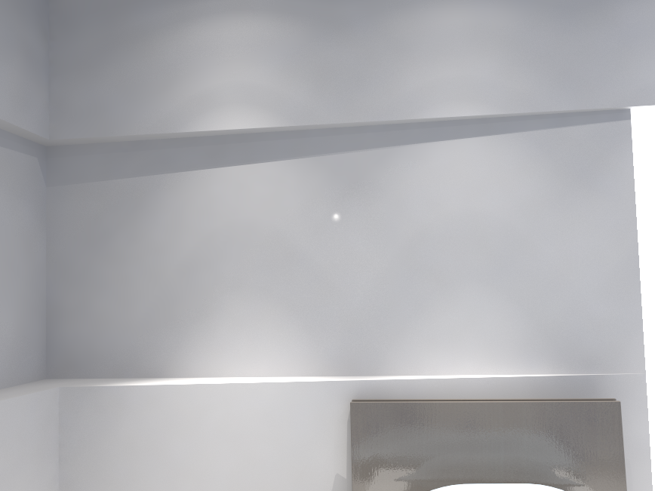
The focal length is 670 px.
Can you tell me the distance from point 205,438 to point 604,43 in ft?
7.68

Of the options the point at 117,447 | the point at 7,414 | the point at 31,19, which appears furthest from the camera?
the point at 31,19

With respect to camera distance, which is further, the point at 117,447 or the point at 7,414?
the point at 117,447

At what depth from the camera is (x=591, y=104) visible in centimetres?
280

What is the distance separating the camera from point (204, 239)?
3.04m

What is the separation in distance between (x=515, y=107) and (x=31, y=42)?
2127 millimetres

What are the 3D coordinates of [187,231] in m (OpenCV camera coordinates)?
(-0.64, -0.06, 3.06)

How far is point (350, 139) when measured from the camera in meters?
2.98

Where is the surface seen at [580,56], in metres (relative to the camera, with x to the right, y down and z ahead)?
(1.06, -0.80, 2.82)

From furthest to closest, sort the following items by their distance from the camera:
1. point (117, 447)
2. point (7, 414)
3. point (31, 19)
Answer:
point (31, 19) → point (117, 447) → point (7, 414)

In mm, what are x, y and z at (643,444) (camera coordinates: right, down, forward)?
(1279, 807, 2712)

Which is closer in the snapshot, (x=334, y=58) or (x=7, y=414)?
(x=7, y=414)

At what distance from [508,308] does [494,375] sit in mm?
288

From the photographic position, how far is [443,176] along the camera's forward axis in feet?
9.54

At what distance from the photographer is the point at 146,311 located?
120 inches

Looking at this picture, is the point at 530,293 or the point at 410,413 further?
the point at 530,293

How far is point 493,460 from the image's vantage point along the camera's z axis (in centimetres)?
257

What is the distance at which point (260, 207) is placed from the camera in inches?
119

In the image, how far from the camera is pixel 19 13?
9.39 feet

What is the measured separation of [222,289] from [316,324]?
0.45 meters

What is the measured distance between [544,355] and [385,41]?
1502 millimetres

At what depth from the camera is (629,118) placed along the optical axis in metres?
2.81

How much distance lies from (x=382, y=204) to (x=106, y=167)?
4.30ft
